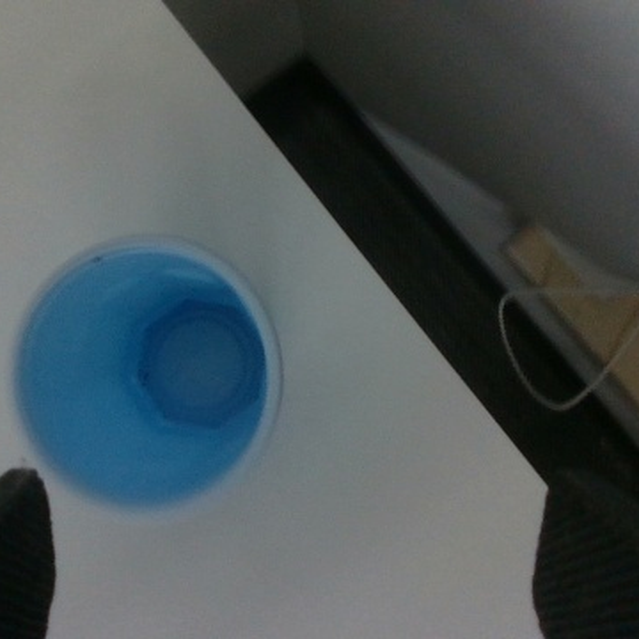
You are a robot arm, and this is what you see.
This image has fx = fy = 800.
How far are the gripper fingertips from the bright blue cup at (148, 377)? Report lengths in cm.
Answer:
I estimate 15.7 cm.
